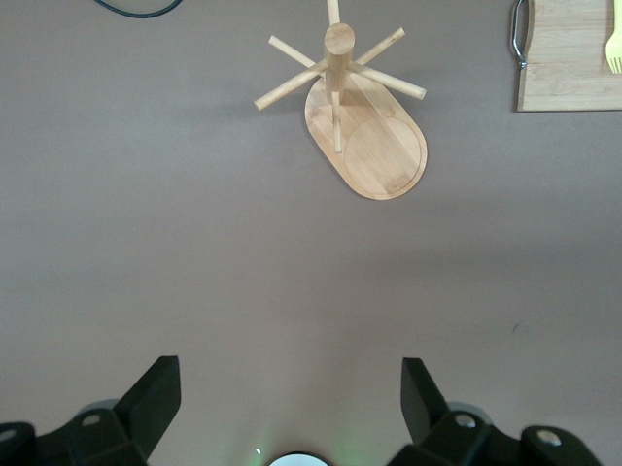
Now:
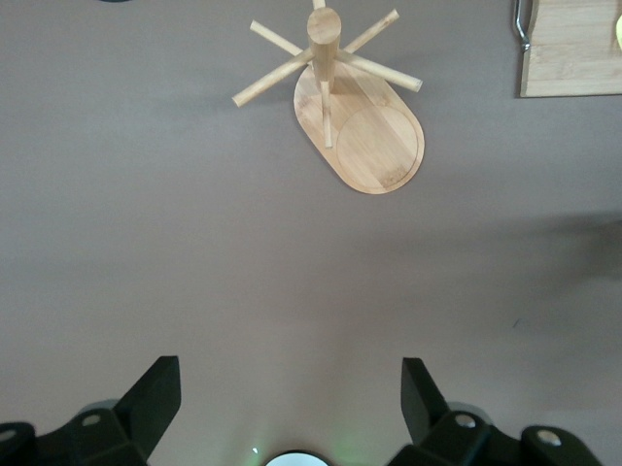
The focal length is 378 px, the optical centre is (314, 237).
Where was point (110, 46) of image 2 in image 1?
[135, 57]
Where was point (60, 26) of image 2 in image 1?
[90, 39]
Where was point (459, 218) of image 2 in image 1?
[459, 225]
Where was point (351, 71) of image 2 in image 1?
[359, 84]
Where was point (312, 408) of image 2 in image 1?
[315, 408]
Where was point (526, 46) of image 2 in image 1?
[522, 64]
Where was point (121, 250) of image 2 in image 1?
[136, 250]
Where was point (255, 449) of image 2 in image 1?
[258, 450]
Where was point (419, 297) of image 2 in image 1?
[421, 300]
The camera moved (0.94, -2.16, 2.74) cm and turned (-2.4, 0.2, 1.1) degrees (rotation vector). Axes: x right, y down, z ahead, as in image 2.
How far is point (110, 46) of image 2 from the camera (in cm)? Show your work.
In image 1: (135, 57)
Lens distortion: small
With the camera's turn undone = (135, 57) rotated by (2.4, -0.2, -1.1) degrees = (126, 40)
Parallax in x = 126 - 110 = 16 px
Pixels from centre = 126 - 314 = -188 px
Depth = (focal length * move right - pixels from centre * move ahead) / parallax = (378 * 0.94 - (-188) * 2.74) / 16 = (355.32 - (-515.12)) / 16 = 870.44 / 16 = 54.4 cm
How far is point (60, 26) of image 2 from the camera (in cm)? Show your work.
In image 1: (90, 39)
Lens distortion: small
With the camera's turn undone = (90, 39) rotated by (2.4, -0.2, -1.1) degrees = (79, 22)
Parallax in x = 79 - 60 = 19 px
Pixels from centre = 79 - 314 = -235 px
Depth = (focal length * move right - pixels from centre * move ahead) / parallax = (378 * 0.94 - (-235) * 2.74) / 19 = (355.32 - (-643.9)) / 19 = 999.22 / 19 = 52.6 cm
